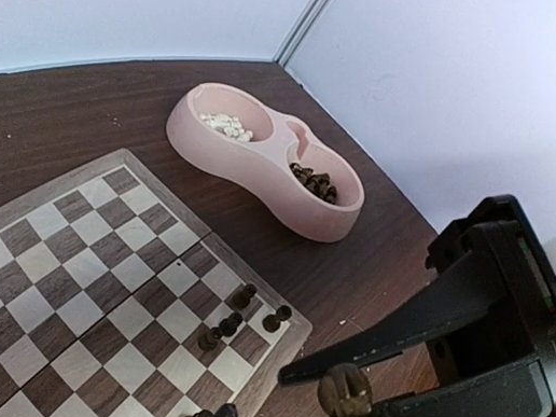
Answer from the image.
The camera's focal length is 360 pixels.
Quick one: depth of the pink double bowl seen at column 264, row 169? In centimeters, please. 46.1 cm
Report the depth value at the surface at column 123, row 380. In centimeters, please. 23.4 cm
From where the camera is, is the surface at column 380, row 373 the more distant one compared to the surface at column 348, row 74? Write 1 for yes and 0 for no. 0
Looking at this photo, is the surface at column 308, row 133 farther from the camera than the surface at column 224, row 343? Write 1 for yes and 0 for no. 1
What distance is the surface at column 73, row 388 from the camera at? In centimeters, please. 21.1 cm
